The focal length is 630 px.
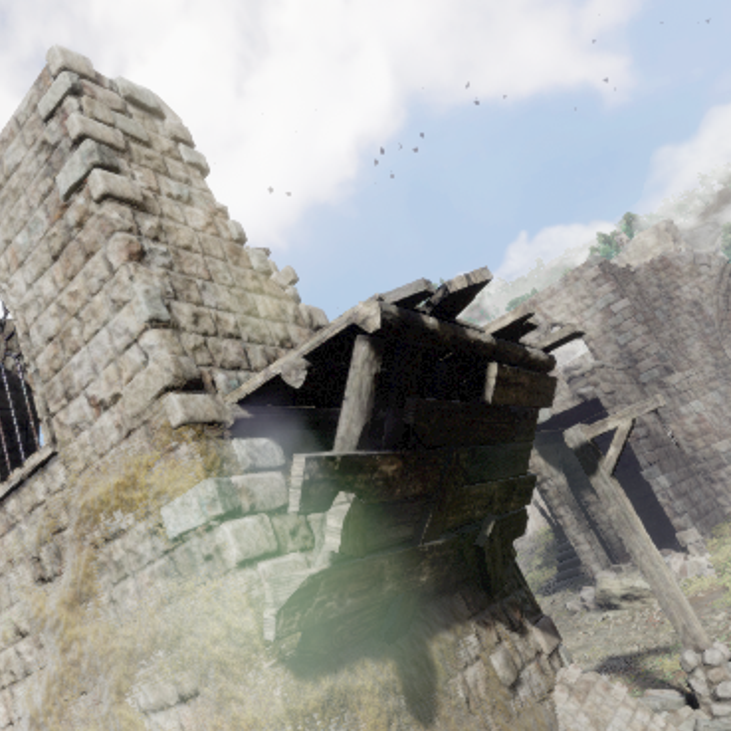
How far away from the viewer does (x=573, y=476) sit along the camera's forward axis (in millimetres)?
25625

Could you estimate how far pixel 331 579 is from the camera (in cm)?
548

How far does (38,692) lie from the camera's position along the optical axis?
6.56m

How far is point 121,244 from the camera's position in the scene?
21.1 ft

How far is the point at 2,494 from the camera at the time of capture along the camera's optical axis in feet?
23.3

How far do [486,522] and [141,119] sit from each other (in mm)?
6845

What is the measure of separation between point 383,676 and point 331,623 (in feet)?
3.25

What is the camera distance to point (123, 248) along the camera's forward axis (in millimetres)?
6418

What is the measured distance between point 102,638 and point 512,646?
5.18m

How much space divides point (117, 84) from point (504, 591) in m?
8.71

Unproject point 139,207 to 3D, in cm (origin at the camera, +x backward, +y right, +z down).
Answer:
(-699, -262, -183)

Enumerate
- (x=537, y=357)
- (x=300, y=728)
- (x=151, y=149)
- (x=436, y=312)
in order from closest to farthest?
(x=300, y=728) → (x=436, y=312) → (x=151, y=149) → (x=537, y=357)

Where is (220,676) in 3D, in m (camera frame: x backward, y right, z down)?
(-5.25, -1.25, 2.65)

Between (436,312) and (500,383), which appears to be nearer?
(436,312)

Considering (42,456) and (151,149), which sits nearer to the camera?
(42,456)

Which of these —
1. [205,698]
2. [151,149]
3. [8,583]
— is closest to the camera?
[205,698]

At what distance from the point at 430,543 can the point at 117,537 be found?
3.26 metres

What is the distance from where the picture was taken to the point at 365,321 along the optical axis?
18.0 ft

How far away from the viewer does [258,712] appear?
5027 millimetres

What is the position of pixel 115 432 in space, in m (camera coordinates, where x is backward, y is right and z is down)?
(-6.21, -2.59, 0.69)

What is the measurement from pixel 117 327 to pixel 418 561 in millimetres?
3966

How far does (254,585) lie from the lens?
5390 millimetres
